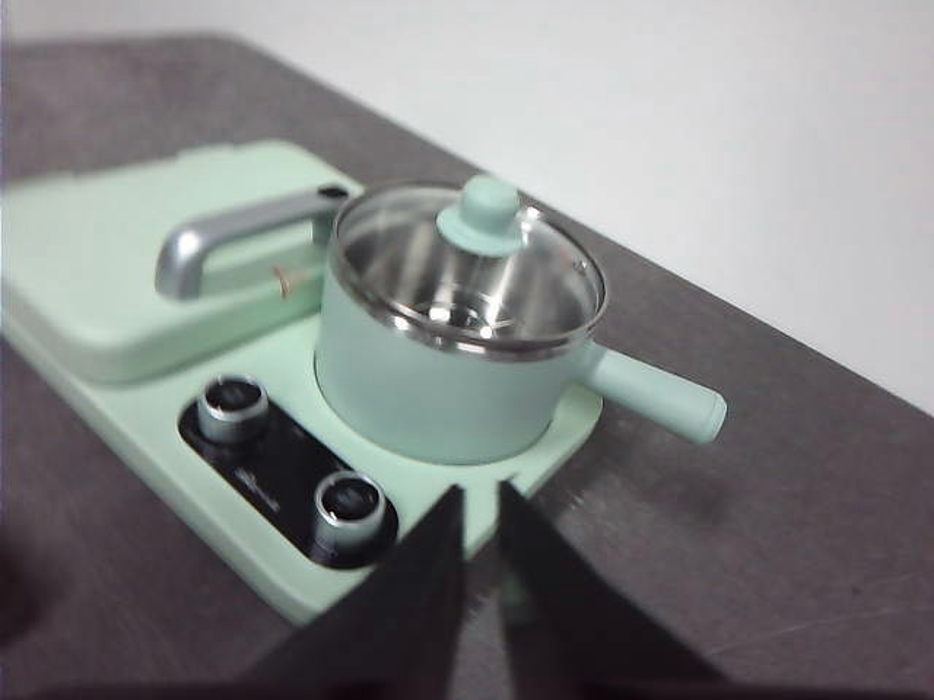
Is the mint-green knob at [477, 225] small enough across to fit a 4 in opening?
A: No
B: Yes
B
